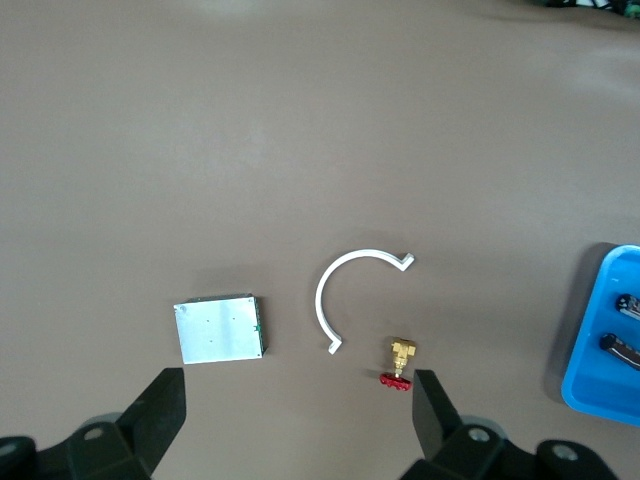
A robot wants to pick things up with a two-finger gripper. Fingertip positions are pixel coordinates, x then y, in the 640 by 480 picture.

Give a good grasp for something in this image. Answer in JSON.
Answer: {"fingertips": [[385, 357], [409, 363]]}

